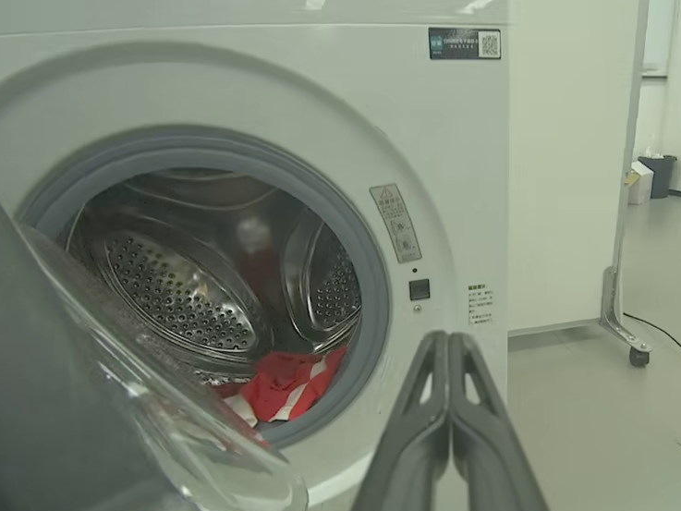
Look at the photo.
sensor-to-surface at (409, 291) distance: 430 mm
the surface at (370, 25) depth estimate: 350 mm
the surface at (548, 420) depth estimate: 848 mm
